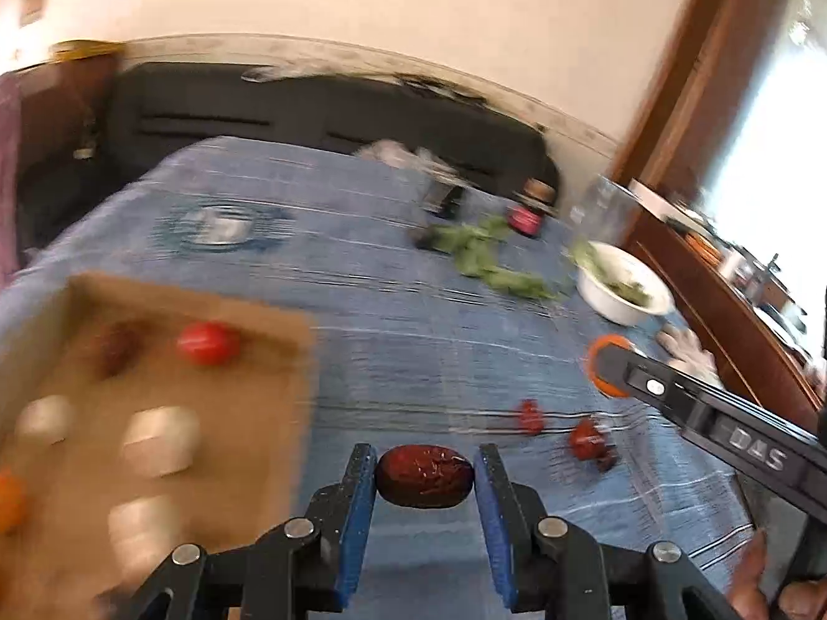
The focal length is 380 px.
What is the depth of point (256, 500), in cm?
17.6
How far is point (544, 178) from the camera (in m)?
1.271
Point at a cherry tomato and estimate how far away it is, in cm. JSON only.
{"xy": [530, 418], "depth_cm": 27.4}
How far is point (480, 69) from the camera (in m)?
1.197
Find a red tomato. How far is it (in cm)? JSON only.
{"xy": [205, 342], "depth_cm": 21.2}
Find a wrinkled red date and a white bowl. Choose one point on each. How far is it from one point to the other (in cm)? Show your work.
Wrinkled red date: at (427, 477), depth ≈ 11.4 cm
White bowl: at (623, 267), depth ≈ 50.8 cm
Offset across the image ≈ 33.9 cm
Depth offset = 50.8 - 11.4 = 39.4 cm
Total distance = √(offset across the image² + depth offset²) = √(33.9² + 39.4²) = 52.0 cm
